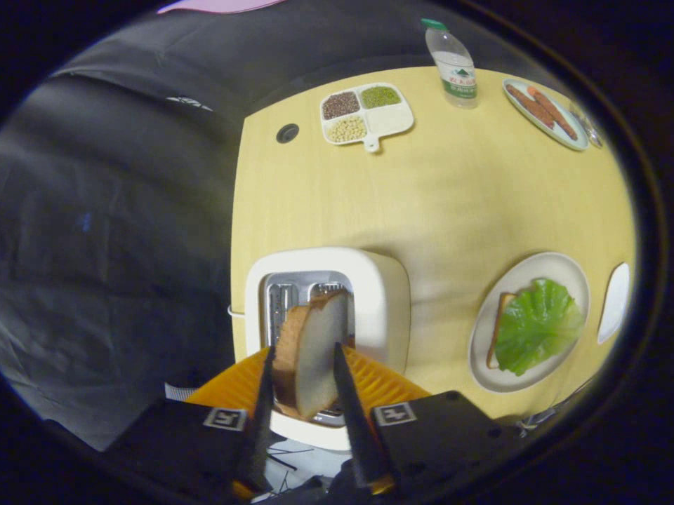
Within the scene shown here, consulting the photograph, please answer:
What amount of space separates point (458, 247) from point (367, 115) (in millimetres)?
282

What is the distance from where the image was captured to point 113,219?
35.5 centimetres

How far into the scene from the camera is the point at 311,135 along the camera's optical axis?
39.5 cm

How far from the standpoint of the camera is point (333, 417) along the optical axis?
0.468ft

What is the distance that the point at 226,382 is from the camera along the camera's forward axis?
0.086 metres

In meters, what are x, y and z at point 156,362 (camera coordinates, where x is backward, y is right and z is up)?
(-0.425, -0.499, -0.361)

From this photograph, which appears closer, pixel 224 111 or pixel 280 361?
pixel 280 361

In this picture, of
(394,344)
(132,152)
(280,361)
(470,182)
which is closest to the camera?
(280,361)

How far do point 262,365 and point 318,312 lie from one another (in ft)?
0.157

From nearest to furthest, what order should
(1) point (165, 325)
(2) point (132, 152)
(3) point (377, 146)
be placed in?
(3) point (377, 146) → (2) point (132, 152) → (1) point (165, 325)

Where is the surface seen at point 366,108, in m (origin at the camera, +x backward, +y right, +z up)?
(-0.327, 0.062, 0.289)

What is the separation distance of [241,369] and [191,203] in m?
0.612

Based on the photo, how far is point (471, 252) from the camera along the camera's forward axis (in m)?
0.264

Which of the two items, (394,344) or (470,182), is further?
(470,182)

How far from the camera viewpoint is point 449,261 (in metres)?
0.274

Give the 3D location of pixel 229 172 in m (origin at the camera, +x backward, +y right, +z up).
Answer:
(-0.615, -0.322, 0.288)

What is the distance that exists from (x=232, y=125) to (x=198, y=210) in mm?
322

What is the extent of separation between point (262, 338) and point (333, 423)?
0.357ft

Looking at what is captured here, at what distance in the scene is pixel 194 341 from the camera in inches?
21.38

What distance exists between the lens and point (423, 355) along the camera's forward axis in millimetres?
261

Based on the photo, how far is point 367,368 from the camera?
0.356ft

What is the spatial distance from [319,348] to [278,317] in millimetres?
66

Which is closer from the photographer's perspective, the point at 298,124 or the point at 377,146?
the point at 377,146
